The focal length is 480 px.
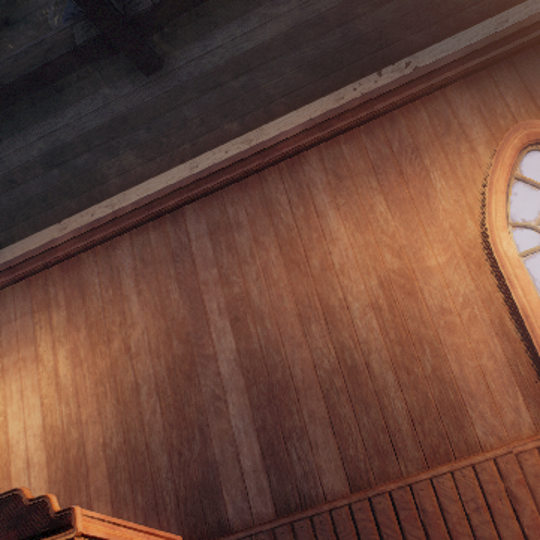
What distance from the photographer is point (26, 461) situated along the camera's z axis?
4650 mm

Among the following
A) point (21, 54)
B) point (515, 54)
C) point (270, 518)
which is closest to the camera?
point (270, 518)

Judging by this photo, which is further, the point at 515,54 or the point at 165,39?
the point at 165,39

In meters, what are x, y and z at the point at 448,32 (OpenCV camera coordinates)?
(1.62, -2.13, 4.23)

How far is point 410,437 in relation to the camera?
3296 mm

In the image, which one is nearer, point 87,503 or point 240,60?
point 87,503

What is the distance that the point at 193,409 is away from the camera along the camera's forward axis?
4.10 meters

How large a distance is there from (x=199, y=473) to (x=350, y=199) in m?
2.57

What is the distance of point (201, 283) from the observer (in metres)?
4.45

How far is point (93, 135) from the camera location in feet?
18.5

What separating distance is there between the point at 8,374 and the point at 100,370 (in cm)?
107

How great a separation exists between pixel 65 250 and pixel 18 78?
72.6 inches

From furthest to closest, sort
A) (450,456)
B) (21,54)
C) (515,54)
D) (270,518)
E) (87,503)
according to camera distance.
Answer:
(21,54) → (87,503) → (515,54) → (270,518) → (450,456)

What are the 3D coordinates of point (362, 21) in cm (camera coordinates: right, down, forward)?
(92, -236, 465)

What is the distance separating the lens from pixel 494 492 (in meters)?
2.92

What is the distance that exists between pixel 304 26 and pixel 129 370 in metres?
3.70

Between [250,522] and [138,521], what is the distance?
100cm

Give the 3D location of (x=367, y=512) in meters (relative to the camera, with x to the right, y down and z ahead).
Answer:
(0.70, 1.73, 3.23)

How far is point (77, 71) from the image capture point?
5494 mm

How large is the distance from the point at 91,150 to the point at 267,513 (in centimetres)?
412

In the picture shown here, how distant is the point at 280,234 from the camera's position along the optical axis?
4.27 m

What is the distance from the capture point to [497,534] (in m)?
2.84

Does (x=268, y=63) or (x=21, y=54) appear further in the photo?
(x=21, y=54)
